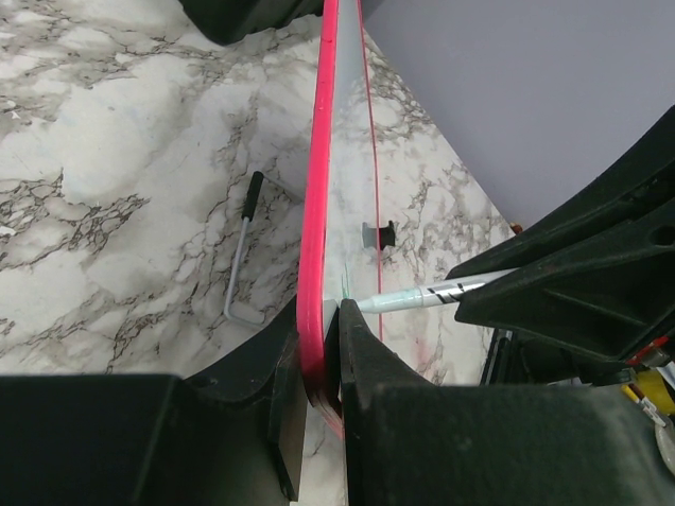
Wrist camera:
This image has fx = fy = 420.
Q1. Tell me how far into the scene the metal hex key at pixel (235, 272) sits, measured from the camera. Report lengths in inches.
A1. 13.2

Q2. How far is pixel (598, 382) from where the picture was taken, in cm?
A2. 50.2

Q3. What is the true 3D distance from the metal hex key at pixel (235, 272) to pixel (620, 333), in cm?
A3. 25.9

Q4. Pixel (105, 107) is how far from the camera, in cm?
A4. 32.2

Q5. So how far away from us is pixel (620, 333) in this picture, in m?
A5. 0.180

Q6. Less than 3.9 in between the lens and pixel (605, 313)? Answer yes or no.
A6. No.

